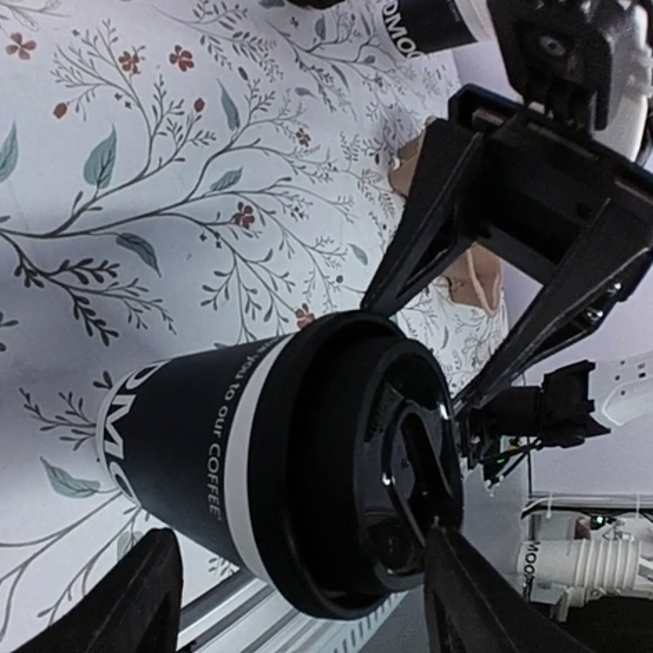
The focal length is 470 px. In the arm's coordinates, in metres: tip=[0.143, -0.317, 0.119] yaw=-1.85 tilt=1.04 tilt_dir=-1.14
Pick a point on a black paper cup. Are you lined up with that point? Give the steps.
Black paper cup: at (209, 437)
Where the gripper would land if it went straight down: (292, 549)
Offset right in the image ≈ -0.001 m
Offset up in the image ≈ 0.024 m
Image right, in the arm's axes = (cos(yaw), sin(yaw)) = (cos(-1.85), sin(-1.85)) = (-0.276, -0.961)
Image up, in the arm's axes = (-sin(yaw), cos(yaw)) = (0.961, -0.276)
Move = offset right * image right + offset up * image up = -0.001 * (-0.276, -0.961) + 0.024 * (0.961, -0.276) = (0.023, -0.006) m
New position = tip + move = (0.143, -0.317) + (0.023, -0.006) = (0.166, -0.323) m
Distance to move = sqrt(0.023^2 + (-0.006)^2) = 0.024 m
Lined up (within 0.02 m)? 0.024 >= 0.02, so no
